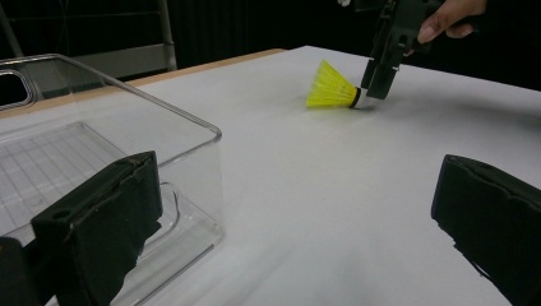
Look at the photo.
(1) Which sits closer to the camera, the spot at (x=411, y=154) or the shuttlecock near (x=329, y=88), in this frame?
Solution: the spot at (x=411, y=154)
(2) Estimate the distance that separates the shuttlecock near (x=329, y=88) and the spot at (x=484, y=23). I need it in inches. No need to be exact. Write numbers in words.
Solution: eight inches
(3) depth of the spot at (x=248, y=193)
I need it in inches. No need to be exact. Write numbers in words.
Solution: nine inches
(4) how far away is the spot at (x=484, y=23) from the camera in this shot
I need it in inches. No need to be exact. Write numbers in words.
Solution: thirteen inches
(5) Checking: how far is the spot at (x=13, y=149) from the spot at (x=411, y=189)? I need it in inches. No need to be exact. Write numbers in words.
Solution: fifteen inches
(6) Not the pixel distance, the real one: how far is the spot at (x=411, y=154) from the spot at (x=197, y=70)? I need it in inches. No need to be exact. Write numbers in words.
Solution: seventeen inches
